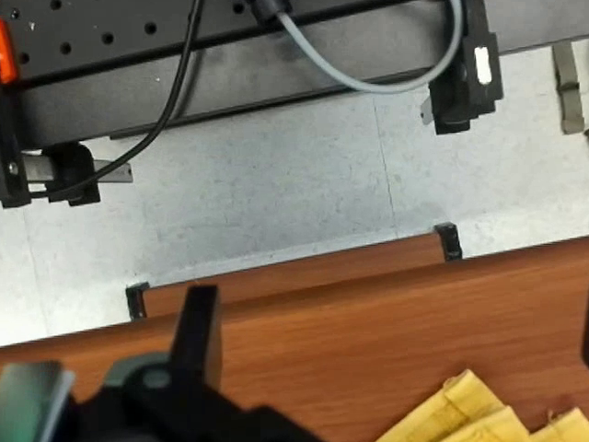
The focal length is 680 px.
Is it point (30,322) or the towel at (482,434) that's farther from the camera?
point (30,322)

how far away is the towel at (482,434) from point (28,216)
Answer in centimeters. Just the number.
91.8

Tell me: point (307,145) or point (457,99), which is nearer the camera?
point (457,99)

